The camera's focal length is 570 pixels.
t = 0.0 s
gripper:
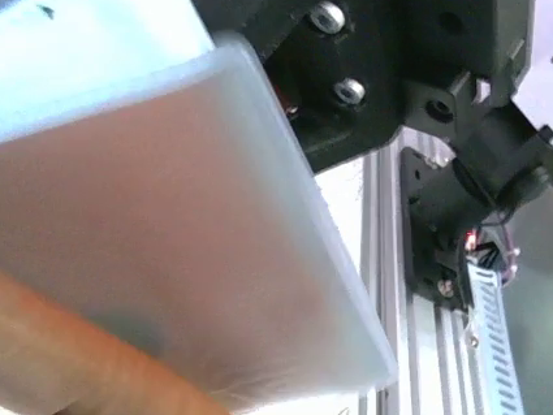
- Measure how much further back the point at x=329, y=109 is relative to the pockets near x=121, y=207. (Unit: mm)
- 59 mm
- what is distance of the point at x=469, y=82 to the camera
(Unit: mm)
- 128 mm
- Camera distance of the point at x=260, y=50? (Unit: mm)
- 108 mm
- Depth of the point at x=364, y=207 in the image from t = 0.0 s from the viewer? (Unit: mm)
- 508 mm
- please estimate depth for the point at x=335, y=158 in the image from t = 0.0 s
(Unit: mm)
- 139 mm
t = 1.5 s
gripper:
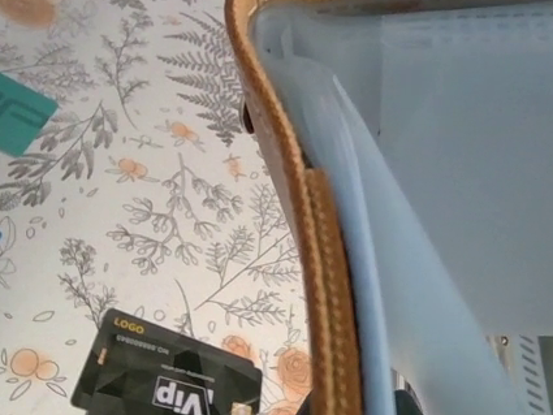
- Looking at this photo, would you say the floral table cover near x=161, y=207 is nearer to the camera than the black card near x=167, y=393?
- no
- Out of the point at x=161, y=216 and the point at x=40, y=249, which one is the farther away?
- the point at x=161, y=216
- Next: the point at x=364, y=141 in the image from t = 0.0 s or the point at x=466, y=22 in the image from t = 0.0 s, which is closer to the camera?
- the point at x=466, y=22 in the image from t = 0.0 s
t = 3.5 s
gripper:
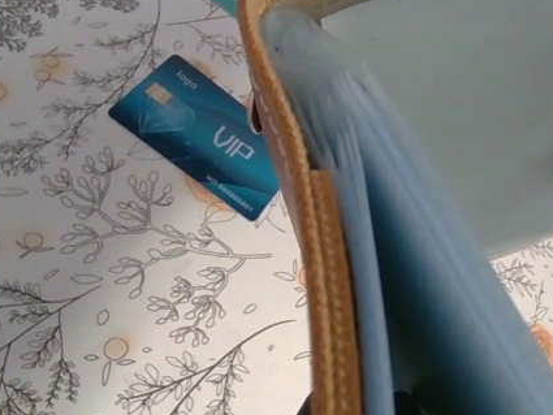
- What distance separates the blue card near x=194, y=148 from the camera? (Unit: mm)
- 282 mm
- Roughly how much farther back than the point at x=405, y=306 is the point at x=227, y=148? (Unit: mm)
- 200 mm
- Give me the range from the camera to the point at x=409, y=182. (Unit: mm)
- 88 mm
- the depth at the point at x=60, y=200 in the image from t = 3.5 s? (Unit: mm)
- 249 mm
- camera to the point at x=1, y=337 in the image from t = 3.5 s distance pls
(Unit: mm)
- 221 mm
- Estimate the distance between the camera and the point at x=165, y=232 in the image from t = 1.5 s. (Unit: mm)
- 349 mm
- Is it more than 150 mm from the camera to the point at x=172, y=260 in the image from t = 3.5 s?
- yes
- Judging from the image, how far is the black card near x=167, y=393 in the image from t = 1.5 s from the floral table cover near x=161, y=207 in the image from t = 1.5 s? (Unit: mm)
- 117 mm
